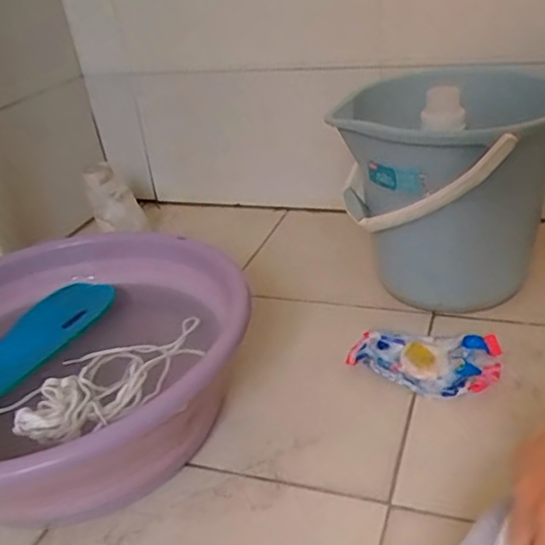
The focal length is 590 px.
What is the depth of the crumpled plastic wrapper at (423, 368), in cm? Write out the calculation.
Opposite edges: (345, 362), (501, 366)
Actual span ≈ 18.0 cm
Span in pixels = sqrt((501 - 345)^2 + (366 - 362)^2) = 156 px
Distance from the camera = focal length * actual span / span in pixels = 590 * 18.0 / 156 = 68.1 cm
